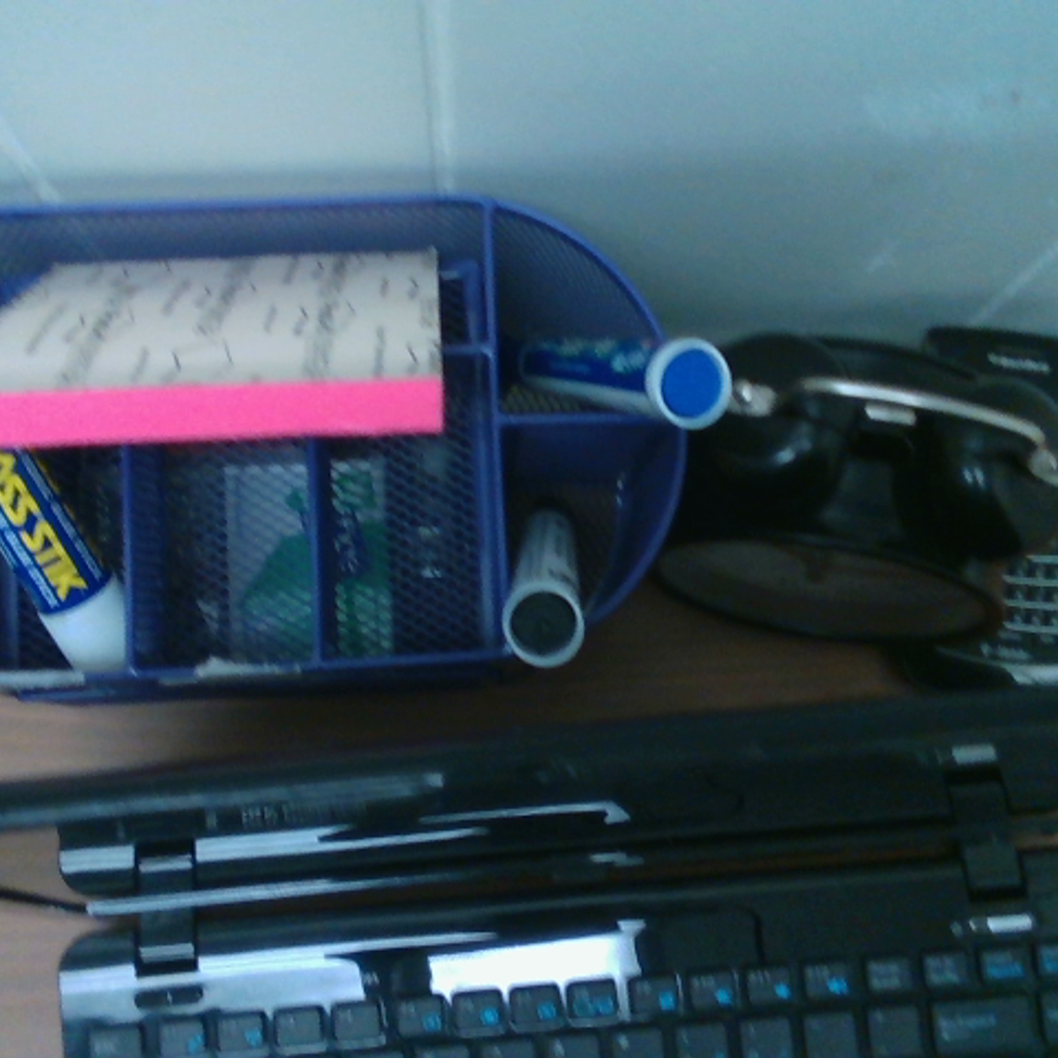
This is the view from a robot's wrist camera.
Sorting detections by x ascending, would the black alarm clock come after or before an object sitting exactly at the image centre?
After.
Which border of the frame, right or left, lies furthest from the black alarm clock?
Left.
